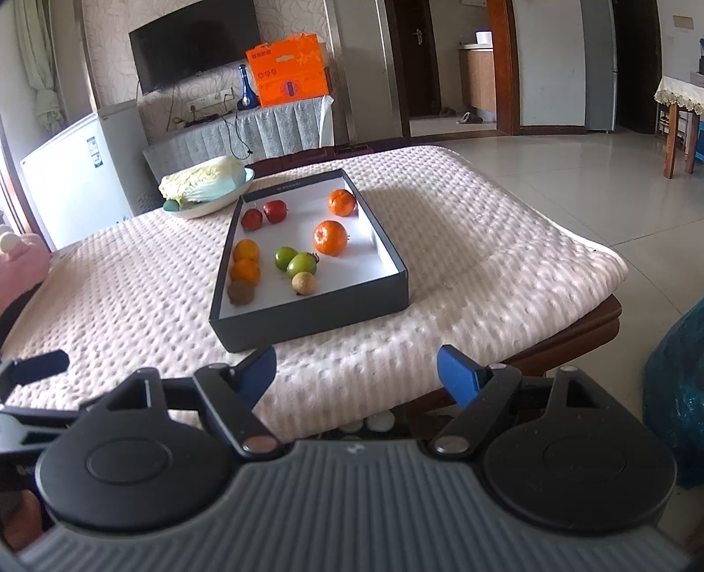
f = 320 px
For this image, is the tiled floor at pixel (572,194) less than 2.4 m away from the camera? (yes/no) Yes
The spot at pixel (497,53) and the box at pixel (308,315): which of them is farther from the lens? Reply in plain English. The more distant is the spot at pixel (497,53).
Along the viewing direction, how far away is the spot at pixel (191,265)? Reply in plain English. Maybe 0.43 m.
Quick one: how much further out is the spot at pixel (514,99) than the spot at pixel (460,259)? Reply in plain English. Roughly 1.84 m.
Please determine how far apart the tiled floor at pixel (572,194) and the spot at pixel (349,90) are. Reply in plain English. Looks like 1.59 m.
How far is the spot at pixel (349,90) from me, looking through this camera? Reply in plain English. The depth is 2.01 m.
